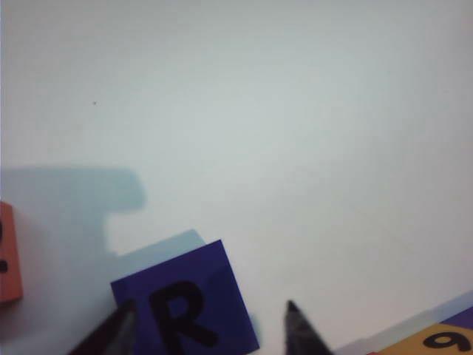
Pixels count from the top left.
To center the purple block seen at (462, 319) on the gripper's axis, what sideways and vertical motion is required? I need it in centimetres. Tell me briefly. The gripper should go 15.0 centimetres right and 10.5 centimetres down.
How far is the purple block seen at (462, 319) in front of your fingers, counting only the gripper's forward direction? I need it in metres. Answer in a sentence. The approach-axis offset between the TCP and the purple block seen at (462, 319) is 0.082 metres.
